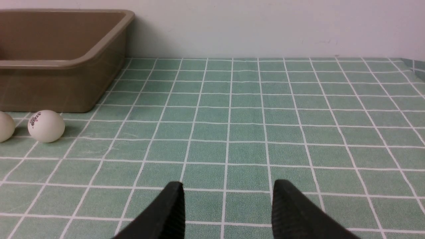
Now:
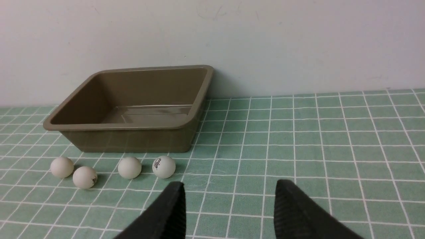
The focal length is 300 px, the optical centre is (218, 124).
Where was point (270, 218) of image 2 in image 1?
[190, 191]
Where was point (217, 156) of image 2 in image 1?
[129, 117]
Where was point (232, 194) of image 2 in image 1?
[141, 161]
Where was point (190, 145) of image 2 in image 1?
[93, 104]
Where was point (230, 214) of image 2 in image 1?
[134, 187]
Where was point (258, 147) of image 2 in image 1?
[185, 109]
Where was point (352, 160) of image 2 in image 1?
[298, 123]
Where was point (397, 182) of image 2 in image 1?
[350, 148]
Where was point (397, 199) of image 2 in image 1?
[352, 167]
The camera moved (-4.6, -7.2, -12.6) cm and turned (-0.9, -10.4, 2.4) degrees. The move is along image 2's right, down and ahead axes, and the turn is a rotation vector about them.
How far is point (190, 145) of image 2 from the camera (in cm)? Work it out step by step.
In image 1: (93, 104)
Lens distortion: small
Without the rotation = (93, 104) rotated by (0.9, 10.4, -2.4) degrees = (152, 104)
Disparity in y = 104 − 145 = -41 px
Pixels from centre = 104 − 124 = -20 px
Depth = (focal length × move down − pixels from centre × move ahead) / disparity = (300 × (-7.2) − (-20) × (-12.6)) / (-41) = (-2160 − 252) / (-41) = -2412 / (-41) = 58.8 cm
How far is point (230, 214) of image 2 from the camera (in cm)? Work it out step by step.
In image 1: (134, 187)
Lens distortion: small
Without the rotation = (134, 187) rotated by (0.9, 10.4, -2.4) degrees = (193, 182)
Disparity in x = 193 − 230 = -37 px
Pixels from centre = 193 − 218 = -25 px
Depth = (focal length × move right − pixels from centre × move ahead) / disparity = (300 × (-4.6) − (-25) × (-12.6)) / (-37) = (-1380 − 315) / (-37) = -1695 / (-37) = 45.8 cm
